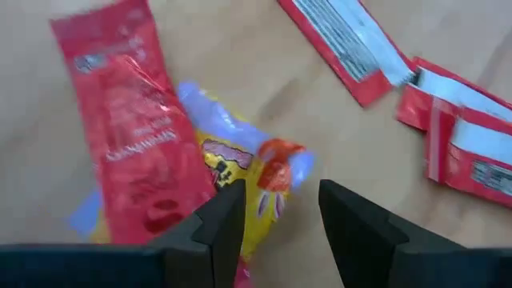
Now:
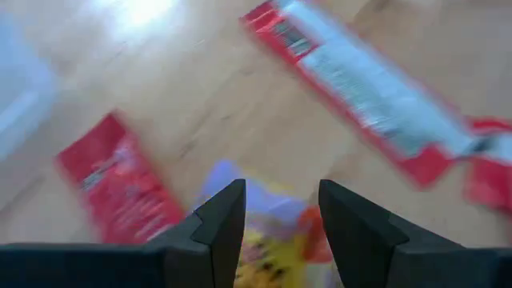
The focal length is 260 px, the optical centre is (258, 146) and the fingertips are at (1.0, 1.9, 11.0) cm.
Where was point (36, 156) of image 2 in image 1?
out of view
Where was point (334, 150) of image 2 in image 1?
[292, 68]
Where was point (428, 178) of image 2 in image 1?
[370, 100]
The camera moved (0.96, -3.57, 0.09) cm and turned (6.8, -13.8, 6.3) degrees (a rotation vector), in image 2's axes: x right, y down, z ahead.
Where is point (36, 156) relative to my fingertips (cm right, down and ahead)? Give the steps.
In image 1: out of view, so can't triangulate
Estimated depth ≈ 16.0 cm
Right of the camera ≈ -13.9 cm
Down from the camera ≈ 0.6 cm
From the fingertips = (right, down, depth) − fingertips = (-13.9, 0.6, 16.0) − (1.0, 1.9, 11.0) = (-14.9, -1.3, 5.0) cm
Would the fingertips close on that exact spot? no
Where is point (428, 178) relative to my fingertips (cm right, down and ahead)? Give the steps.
In image 1: (370, 100)
Lens distortion: small
With the camera's turn undone = (370, 100) rotated by (-6.8, 13.8, -6.3) degrees = (446, 110)
Shift in y = 110 − 178 = -68 px
Pixels from centre = 110 − 146 = -36 px
Depth = (focal length × move down − pixels from centre × move ahead) / shift = (260 × (-3.57) − (-36) × 0.09) / (-68) = (-928.2 − (-3.24)) / (-68) = -924.96 / (-68) = 13.6 cm
Right of the camera = (x − centre x) × depth / focal length = (428 − 258) × 13.6 / 260 = 8.9 cm
Down from the camera = (y − centre y) × depth / focal length = (178 − 146) × 13.6 / 260 = 1.7 cm
From the fingertips = (right, down, depth) − fingertips = (8.9, 1.7, 13.6) − (1.0, 1.9, 11.0) = (7.9, -0.2, 2.6) cm
Would the fingertips close on that exact spot? no
